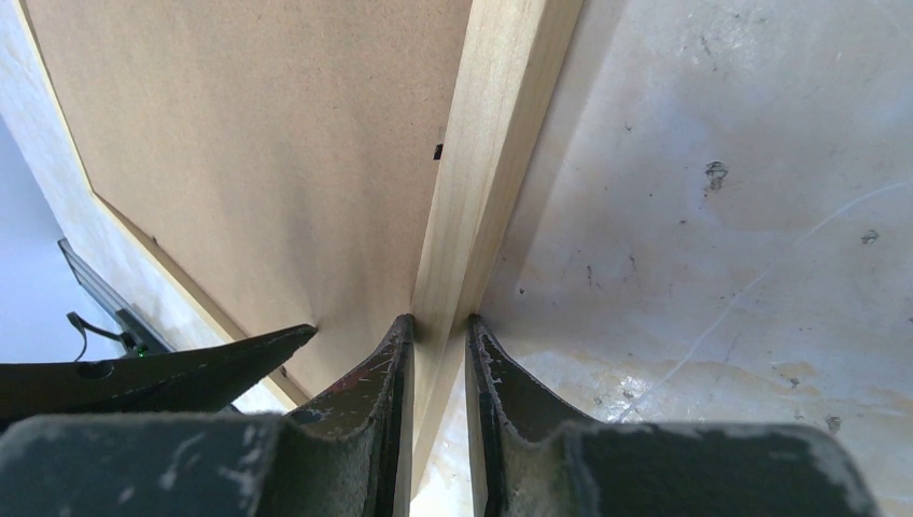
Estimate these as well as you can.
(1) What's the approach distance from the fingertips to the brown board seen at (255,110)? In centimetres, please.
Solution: About 7.0 cm, forward only.
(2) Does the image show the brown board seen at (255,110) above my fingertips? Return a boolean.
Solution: True.
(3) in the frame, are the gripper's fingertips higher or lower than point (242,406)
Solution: In the frame, the gripper's fingertips appear higher than point (242,406).
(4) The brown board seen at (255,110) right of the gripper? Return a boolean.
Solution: False
